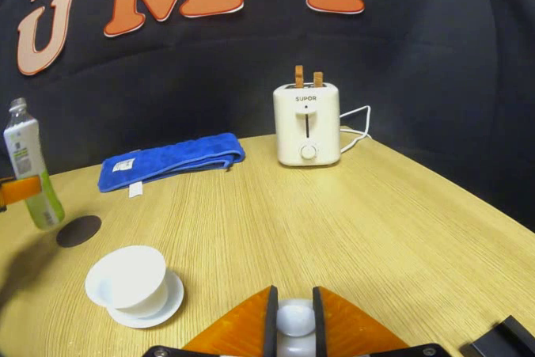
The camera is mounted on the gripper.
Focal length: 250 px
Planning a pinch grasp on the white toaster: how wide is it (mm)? Looks like 121 millimetres.
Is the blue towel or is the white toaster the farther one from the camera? The blue towel is more distant.
